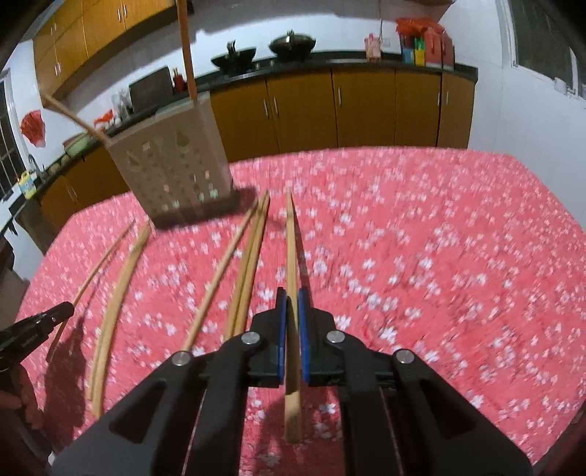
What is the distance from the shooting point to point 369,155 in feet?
1.13

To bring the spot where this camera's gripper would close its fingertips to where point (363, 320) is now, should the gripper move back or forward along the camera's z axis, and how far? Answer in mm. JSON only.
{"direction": "forward", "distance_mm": 27}

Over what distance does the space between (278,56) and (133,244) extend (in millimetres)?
1522

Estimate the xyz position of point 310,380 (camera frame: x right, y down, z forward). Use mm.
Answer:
(6, 49, 67)

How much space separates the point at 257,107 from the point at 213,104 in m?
0.27

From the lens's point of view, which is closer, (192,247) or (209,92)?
(192,247)

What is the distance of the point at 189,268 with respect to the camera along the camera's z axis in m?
0.22

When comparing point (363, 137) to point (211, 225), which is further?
point (363, 137)

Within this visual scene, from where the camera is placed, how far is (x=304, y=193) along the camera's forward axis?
0.28 meters

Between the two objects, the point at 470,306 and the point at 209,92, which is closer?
the point at 470,306

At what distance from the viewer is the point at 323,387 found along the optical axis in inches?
4.94

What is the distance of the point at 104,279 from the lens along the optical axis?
0.736 ft

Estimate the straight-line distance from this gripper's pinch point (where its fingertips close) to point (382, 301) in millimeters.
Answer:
80

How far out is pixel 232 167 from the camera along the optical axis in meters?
0.37

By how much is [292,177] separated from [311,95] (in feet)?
3.63

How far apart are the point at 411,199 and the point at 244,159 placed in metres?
1.31

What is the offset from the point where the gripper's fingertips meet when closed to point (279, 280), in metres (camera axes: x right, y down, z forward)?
(-0.012, 0.000, 0.065)

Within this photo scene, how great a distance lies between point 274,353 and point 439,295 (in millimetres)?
154

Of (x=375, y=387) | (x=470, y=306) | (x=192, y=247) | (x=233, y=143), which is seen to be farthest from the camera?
(x=233, y=143)

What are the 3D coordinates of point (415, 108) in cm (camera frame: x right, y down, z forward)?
(83.3, -88.5, 116.8)

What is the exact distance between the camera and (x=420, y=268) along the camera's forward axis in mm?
178

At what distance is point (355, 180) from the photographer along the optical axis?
0.29 meters

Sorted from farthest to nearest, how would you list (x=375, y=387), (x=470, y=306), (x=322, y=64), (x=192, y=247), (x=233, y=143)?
(x=233, y=143) → (x=322, y=64) → (x=192, y=247) → (x=470, y=306) → (x=375, y=387)

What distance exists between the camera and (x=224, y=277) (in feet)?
0.67

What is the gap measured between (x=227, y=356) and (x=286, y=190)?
252mm

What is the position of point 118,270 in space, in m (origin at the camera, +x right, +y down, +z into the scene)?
(-0.233, 0.042, 0.234)

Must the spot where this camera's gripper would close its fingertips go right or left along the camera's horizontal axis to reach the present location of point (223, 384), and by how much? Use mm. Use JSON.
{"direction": "left", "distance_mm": 22}
